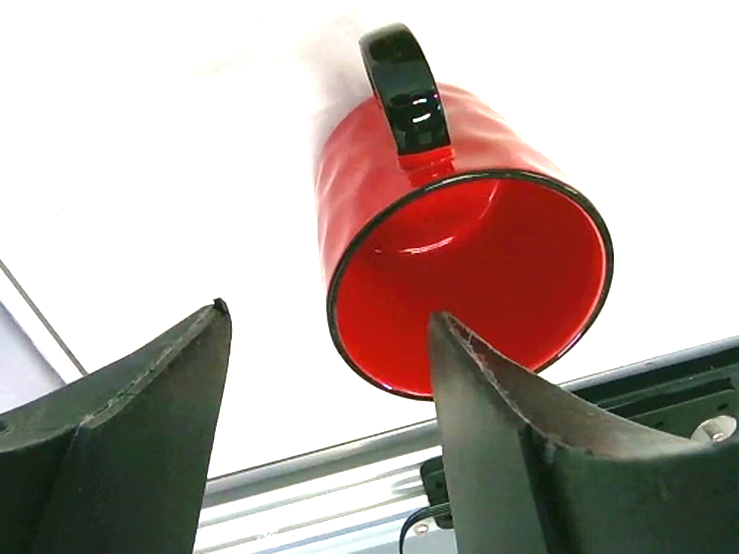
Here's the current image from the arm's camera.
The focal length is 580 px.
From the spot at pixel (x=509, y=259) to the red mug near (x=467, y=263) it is 2.1 cm.
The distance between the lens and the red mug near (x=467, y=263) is 24.7 cm.
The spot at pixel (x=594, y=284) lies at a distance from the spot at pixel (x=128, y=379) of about 14.3 cm.
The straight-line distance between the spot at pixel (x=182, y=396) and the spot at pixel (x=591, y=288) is 13.2 cm.
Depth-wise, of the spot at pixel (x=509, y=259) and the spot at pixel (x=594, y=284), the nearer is the spot at pixel (x=594, y=284).
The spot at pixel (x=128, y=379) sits 9.4 cm from the camera.
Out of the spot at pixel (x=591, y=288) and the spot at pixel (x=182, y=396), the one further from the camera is the spot at pixel (x=591, y=288).
